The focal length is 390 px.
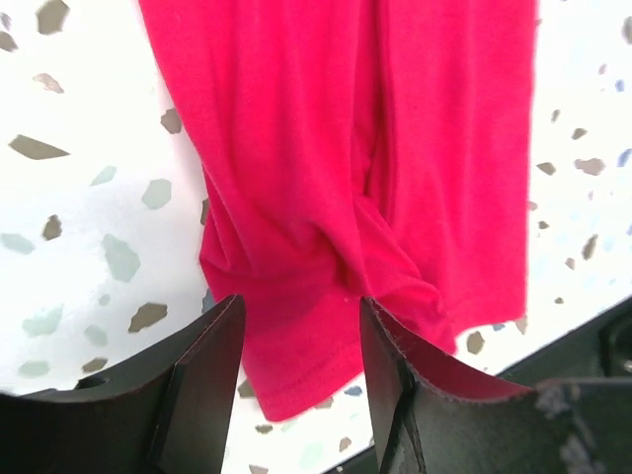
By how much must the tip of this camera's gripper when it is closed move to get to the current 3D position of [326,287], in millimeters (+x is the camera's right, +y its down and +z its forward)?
(10, -1, 38)

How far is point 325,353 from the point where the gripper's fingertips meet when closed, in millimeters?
63

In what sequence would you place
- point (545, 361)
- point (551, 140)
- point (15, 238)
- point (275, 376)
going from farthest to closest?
point (545, 361) → point (551, 140) → point (275, 376) → point (15, 238)

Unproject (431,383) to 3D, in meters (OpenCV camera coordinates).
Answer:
(0.020, 0.026, 0.070)

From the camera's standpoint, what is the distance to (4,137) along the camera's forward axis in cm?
14.0

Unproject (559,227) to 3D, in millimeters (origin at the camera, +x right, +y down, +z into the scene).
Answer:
(160, -9, 258)

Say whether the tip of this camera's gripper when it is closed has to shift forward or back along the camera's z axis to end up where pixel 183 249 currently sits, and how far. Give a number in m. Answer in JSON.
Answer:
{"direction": "forward", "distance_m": 0.025}

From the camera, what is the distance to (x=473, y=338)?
0.26m

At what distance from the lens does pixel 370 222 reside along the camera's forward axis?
181 millimetres

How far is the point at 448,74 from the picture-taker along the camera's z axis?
0.618ft

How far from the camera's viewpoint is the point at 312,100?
0.524 ft

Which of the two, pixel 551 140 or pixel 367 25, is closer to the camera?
pixel 367 25

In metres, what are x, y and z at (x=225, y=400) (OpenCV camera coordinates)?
(-0.029, 0.048, 0.115)

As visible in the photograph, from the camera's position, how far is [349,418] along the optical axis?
0.23 meters

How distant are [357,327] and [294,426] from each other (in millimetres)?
72

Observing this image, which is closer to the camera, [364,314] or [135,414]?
[135,414]

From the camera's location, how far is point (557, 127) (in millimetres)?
235

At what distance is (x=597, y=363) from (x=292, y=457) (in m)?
0.26

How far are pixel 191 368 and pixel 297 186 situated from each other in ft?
0.29

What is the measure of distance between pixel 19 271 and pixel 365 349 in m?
0.14

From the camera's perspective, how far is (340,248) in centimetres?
16.1

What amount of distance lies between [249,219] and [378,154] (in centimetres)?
7.0

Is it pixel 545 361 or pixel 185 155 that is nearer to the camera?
pixel 185 155

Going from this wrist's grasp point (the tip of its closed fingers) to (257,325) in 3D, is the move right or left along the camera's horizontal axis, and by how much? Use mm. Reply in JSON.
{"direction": "left", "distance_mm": 23}

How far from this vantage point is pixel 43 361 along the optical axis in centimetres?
16.4

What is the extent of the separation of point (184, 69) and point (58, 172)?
0.208 ft

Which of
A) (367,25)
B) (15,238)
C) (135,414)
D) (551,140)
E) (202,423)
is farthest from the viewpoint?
(551,140)
